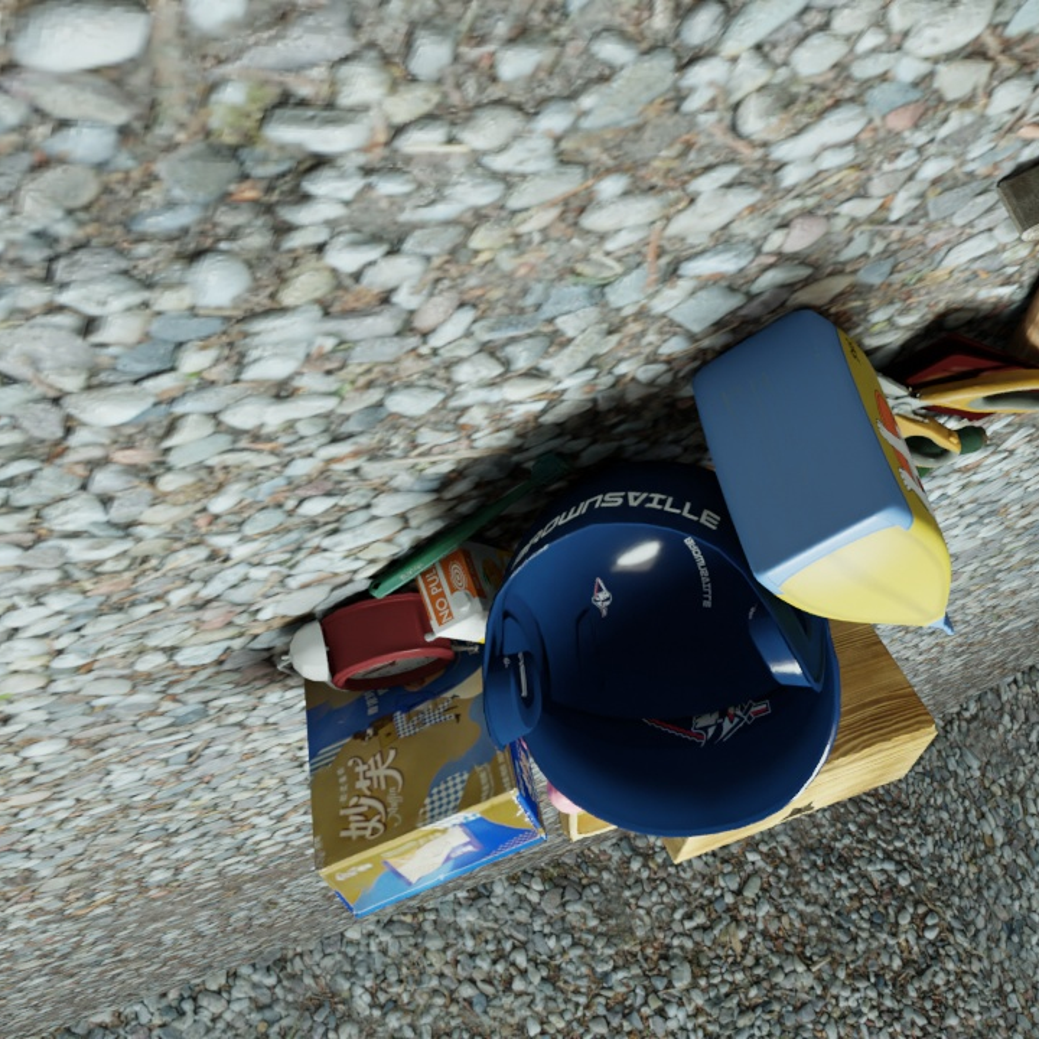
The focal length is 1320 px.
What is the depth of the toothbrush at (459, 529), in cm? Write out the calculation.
Edges: (369, 592), (564, 458)
Real size parallel to the image plane ≈ 15.9 cm
Size in pixels = √((564 - 369)² + (592 - 458)²) = 237 px
Distance = focal length · real size / size in pixels = 1320 · 15.9 / 237 = 88.6 cm
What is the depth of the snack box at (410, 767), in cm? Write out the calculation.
Edges: (310, 681), (367, 915)
Real size parallel to the image plane ≈ 18.4 cm
Size in pixels = √((367 - 310)² + (915 - 681)²) = 241 px
Distance = focal length · real size / size in pixels = 1320 · 18.4 / 241 = 100.8 cm
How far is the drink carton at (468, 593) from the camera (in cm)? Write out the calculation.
Edges: (469, 542), (469, 643)
Real size parallel to the image plane ≈ 7.3 cm
Size in pixels = 643 - 542 = 101 px
Distance = focal length · real size / size in pixels = 1320 · 7.3 / 101 = 95.4 cm
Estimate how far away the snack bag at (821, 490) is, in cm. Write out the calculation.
Edges: (796, 310), (919, 627)
Real size parallel to the image plane ≈ 21.8 cm
Size in pixels = √((919 - 796)² + (627 - 310)²) = 340 px
Distance = focal length · real size / size in pixels = 1320 · 21.8 / 340 = 84.6 cm
